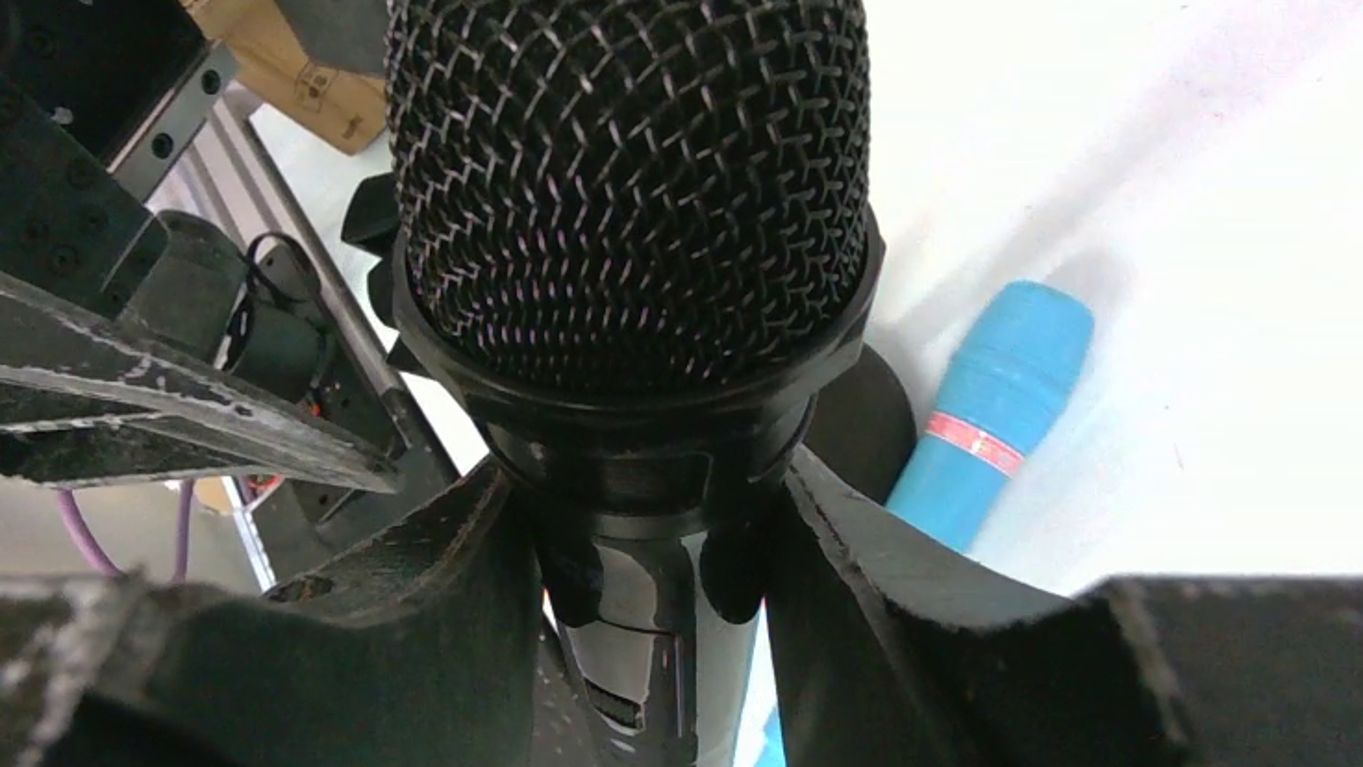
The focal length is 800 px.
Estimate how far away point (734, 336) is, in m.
0.076
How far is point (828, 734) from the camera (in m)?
0.082
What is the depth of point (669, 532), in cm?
9.5
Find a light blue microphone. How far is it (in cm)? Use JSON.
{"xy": [995, 402], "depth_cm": 29.3}
